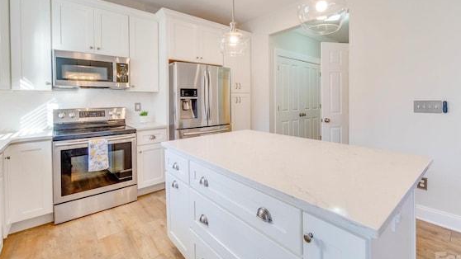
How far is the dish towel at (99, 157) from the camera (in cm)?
231.8
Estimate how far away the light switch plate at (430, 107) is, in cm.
210.4
